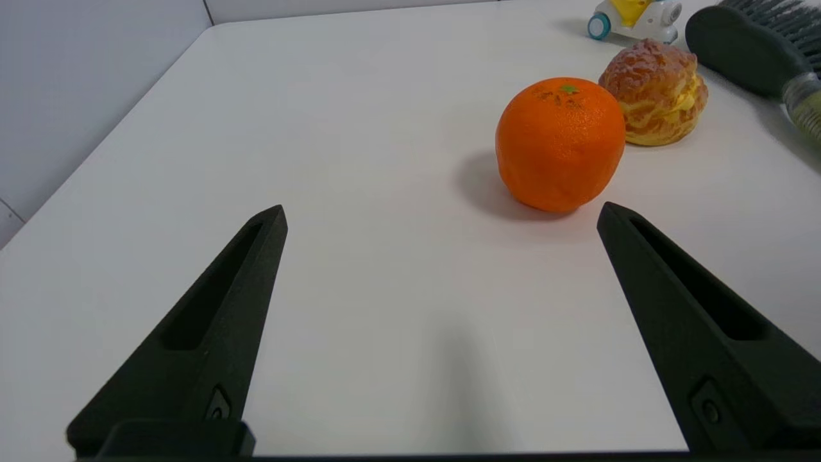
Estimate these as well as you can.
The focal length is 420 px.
Operator: With y measured downward from the top of the image, whose center has the lower y number, the round orange fruit seen at x=560, y=130 or the brush seen at x=753, y=37?
Robot: The brush.
Operator: In a left-right flipped copy of this picture, which side would the round orange fruit seen at x=560, y=130 be on relative to the brush seen at x=753, y=37, right or left?
Robot: Right.
Operator: If the brush seen at x=753, y=37 and the round orange fruit seen at x=560, y=130 were accidentally swapped, on which side of the round orange fruit seen at x=560, y=130 would the brush seen at x=753, y=37 then be, right or left?
Robot: Left.
Operator: Moving at the same steady speed straight from the camera, which could the gripper reach last, the round orange fruit seen at x=560, y=130 or the brush seen at x=753, y=37?
Robot: The brush.
Operator: Would it be a mistake to say the brush seen at x=753, y=37 is farther from the camera than the round orange fruit seen at x=560, y=130?
Robot: No.
Operator: If I add a logo on one half, which half keeps it off the yellow-brown pastry seen at x=651, y=79, right or left?
Robot: Left.
